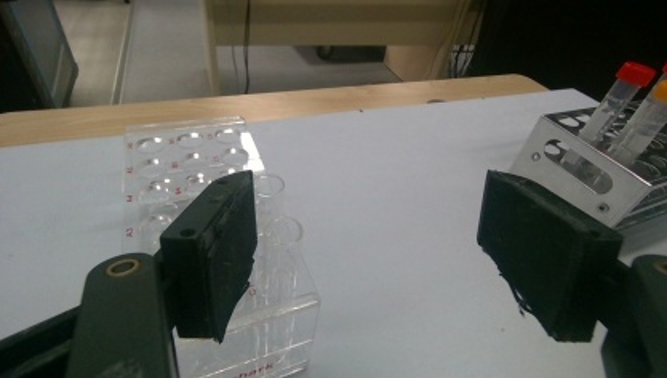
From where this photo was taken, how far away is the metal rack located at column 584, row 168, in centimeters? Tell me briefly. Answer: That's 29.7 cm.
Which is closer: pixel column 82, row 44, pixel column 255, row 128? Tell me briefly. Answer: Looks like pixel column 255, row 128.
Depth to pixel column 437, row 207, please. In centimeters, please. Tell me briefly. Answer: That's 31.4 cm.
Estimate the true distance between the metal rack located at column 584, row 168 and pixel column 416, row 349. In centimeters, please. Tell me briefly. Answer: Somewhere around 21.9 cm.
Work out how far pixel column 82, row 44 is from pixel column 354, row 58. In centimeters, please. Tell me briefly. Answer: 165.5 cm or so.
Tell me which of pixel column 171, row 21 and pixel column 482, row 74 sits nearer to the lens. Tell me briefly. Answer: Pixel column 482, row 74.
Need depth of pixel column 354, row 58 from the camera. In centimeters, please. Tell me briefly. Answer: I'd say 231.8 cm.
